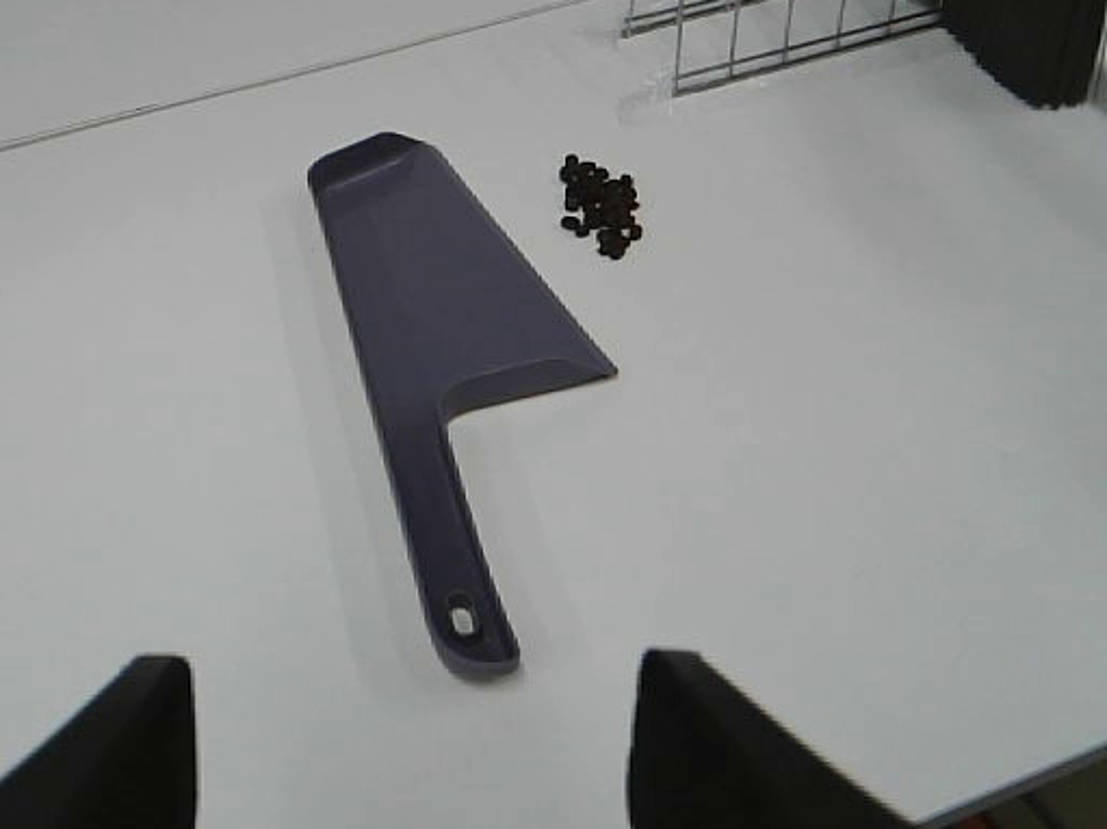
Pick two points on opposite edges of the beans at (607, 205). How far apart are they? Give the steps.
Physical span: about 4.1 cm
Edge pixels: (563, 208), (639, 204)
Span in the image = sqrt((639 - 563)^2 + (208 - 204)^2) = 76 px
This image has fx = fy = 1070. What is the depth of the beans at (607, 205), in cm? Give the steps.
Distance = focal length * physical span / span in the image = 1070 * 4.1 / 76 = 57.7 cm
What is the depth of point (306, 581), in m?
0.445
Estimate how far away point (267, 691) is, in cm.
41.3
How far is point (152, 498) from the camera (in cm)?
48.3
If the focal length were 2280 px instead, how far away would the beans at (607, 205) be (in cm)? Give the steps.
Distance = focal length * physical span / span in the image = 2280 * 4.1 / 76 = 123.0 cm
